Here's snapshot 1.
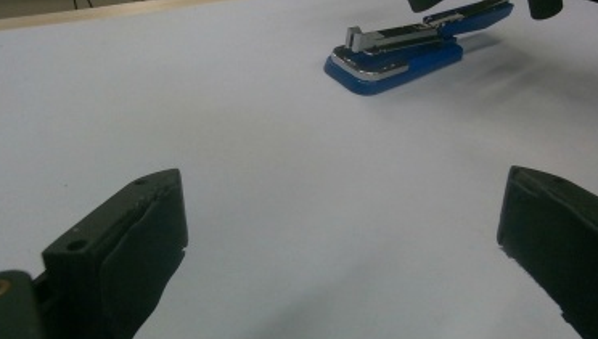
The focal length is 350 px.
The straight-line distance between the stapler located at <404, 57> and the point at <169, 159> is 20.3 centimeters.
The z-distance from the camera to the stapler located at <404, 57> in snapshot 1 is 28.7 centimeters.
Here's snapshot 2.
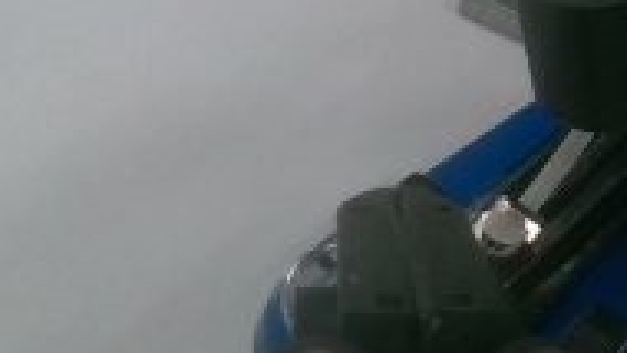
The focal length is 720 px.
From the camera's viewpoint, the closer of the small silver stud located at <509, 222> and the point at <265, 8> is the small silver stud located at <509, 222>.
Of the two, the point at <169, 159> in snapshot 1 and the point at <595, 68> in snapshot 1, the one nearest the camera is the point at <169, 159> in snapshot 1.
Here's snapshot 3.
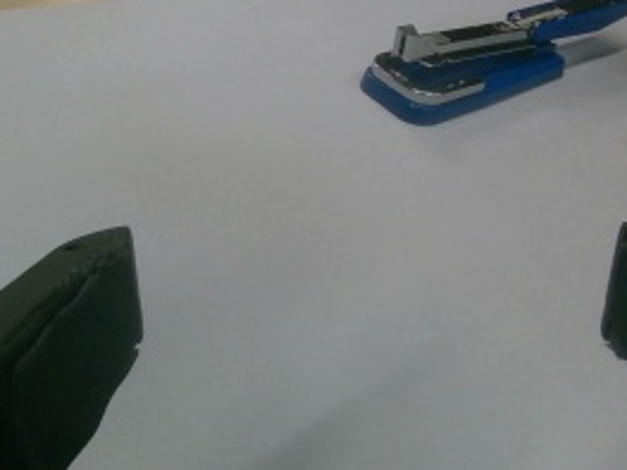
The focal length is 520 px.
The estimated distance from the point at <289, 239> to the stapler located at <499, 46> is 18.5 centimeters.
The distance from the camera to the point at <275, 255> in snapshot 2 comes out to 15.3 centimeters.
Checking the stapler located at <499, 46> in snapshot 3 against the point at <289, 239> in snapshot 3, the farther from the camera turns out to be the stapler located at <499, 46> in snapshot 3.
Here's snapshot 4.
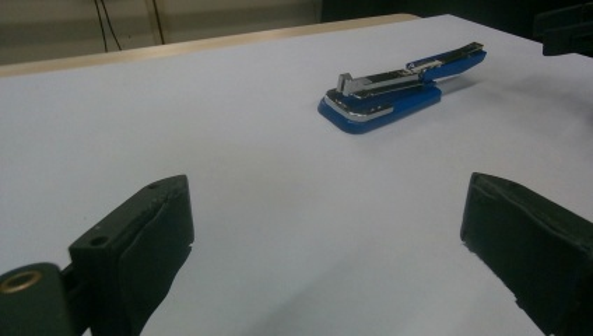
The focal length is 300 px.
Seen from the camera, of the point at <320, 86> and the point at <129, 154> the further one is the point at <320, 86>.
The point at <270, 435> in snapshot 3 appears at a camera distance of 15.1 centimeters.
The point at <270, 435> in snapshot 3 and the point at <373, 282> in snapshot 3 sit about 6.8 centimeters from each other.
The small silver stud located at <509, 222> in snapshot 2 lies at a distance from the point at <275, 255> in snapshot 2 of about 5.5 centimeters.
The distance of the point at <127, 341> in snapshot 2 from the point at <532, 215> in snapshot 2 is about 7.9 centimeters.
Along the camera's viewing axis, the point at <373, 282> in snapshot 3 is 19.4 centimeters out.
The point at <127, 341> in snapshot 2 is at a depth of 13.7 centimeters.
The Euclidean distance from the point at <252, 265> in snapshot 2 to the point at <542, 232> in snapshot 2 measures 6.0 centimeters.
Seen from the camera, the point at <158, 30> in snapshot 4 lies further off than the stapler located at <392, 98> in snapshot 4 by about 103.1 centimeters.
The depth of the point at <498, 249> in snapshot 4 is 8.0 centimeters.
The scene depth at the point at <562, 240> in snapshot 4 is 6.3 centimeters.
